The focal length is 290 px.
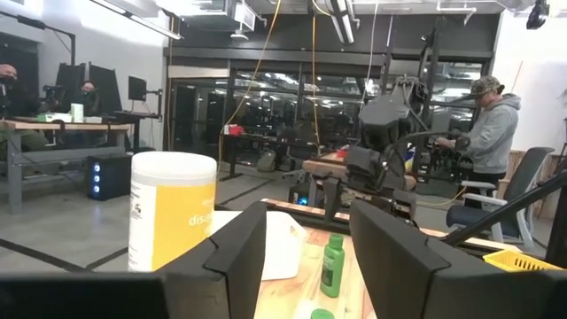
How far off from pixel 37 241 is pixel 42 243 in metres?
0.064

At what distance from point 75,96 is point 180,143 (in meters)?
2.266

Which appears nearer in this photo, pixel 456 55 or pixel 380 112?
pixel 380 112

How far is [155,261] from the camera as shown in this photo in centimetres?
35.4

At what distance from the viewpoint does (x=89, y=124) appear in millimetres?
3162

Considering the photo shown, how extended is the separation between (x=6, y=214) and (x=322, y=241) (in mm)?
3482

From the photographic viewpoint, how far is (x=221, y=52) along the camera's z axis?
5.230 metres

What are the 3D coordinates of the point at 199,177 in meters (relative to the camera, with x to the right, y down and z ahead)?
(-0.107, 0.019, 0.358)

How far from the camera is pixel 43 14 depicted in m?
3.681

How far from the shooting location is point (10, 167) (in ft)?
9.051

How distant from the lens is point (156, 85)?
16.728ft

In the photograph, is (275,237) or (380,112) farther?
(275,237)

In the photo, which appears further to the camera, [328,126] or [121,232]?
[328,126]

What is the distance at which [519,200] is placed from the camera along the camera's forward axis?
0.646 metres

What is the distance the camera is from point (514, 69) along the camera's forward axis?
3.913 m

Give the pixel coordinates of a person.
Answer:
(492,133)

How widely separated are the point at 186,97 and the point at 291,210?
5.014 m

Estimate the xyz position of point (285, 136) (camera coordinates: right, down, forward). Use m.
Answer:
(0.000, -0.404, 4.571)
